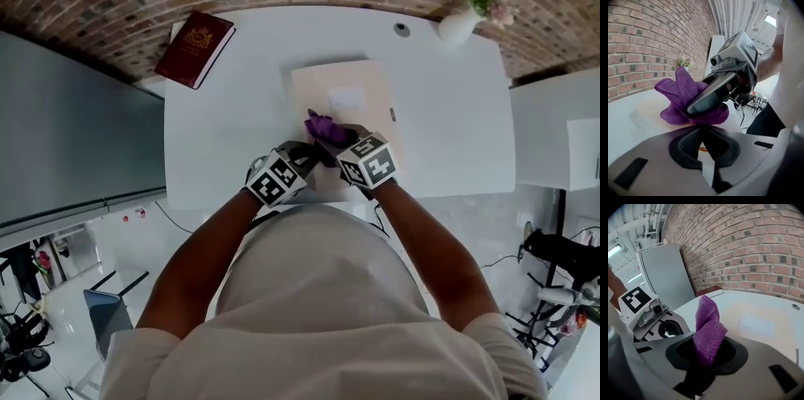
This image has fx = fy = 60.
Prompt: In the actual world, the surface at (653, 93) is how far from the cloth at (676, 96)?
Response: about 0.359 m

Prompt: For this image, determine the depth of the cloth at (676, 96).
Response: about 0.102 m

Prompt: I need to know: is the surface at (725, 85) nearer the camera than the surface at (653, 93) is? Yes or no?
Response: yes

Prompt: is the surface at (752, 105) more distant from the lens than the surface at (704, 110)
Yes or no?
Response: yes

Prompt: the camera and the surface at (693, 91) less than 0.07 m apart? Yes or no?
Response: no

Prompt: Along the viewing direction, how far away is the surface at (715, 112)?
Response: about 0.111 m

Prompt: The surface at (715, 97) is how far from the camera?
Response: about 0.106 m

